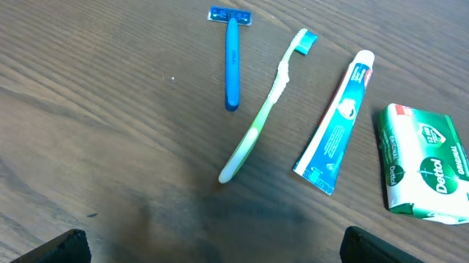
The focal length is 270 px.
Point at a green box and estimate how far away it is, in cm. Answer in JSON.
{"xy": [425, 166], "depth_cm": 18.6}
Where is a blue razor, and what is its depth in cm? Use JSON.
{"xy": [234, 16], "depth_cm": 25.6}
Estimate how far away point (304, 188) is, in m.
0.20
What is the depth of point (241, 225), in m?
0.18
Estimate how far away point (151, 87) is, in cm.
21.6
